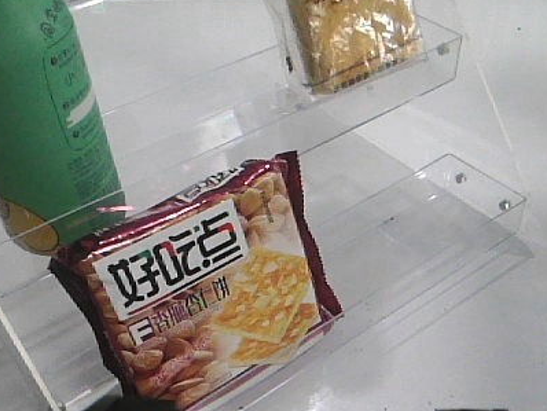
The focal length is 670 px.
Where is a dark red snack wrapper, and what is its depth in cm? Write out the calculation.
Location: (204, 290)
Edges: (98, 343), (312, 239)
Size in the image = sqrt((312 - 98)**2 + (343 - 239)**2) = 238 px
Real size ~ 13.4 cm
Depth = focal length * real size / size in the image = 670 * 13.4 / 238 = 37.7 cm
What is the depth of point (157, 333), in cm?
35.0
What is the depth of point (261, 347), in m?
0.395
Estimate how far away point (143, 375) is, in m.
0.353
